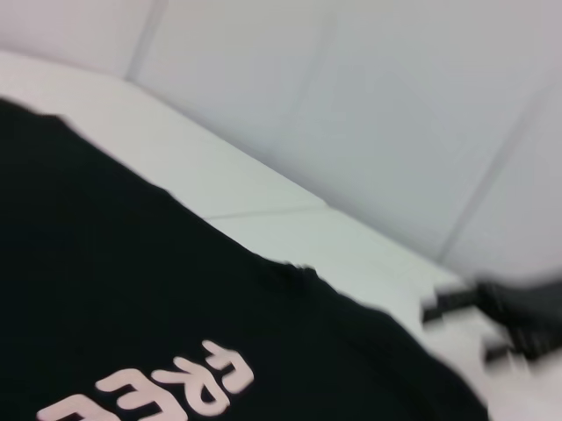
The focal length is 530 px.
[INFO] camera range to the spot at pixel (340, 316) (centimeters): 51.9
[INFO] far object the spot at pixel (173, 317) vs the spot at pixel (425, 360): spot at pixel (425, 360)
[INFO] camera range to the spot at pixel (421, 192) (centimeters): 88.9
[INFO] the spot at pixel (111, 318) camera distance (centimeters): 37.6
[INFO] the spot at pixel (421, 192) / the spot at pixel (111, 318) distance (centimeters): 63.5
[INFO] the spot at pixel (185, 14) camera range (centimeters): 105.1
